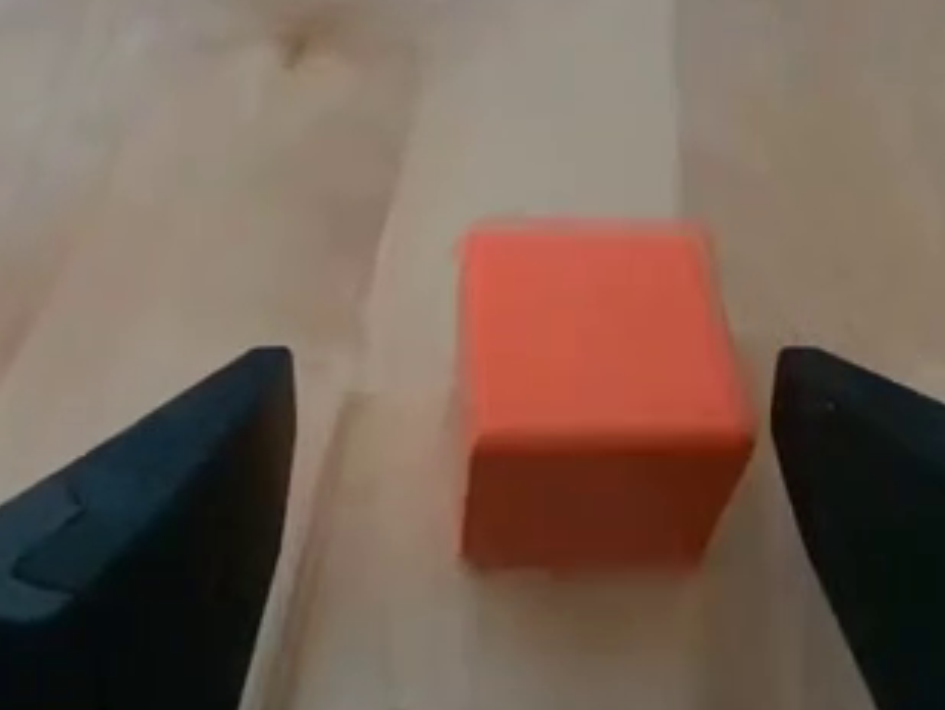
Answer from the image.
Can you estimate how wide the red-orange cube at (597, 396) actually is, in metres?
The width of the red-orange cube at (597, 396) is 0.028 metres.

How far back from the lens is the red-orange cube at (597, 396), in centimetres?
From where the picture was taken, the red-orange cube at (597, 396) is about 9.5 centimetres away.

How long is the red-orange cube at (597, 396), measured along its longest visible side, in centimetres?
The longest side of the red-orange cube at (597, 396) is approximately 4.1 centimetres.

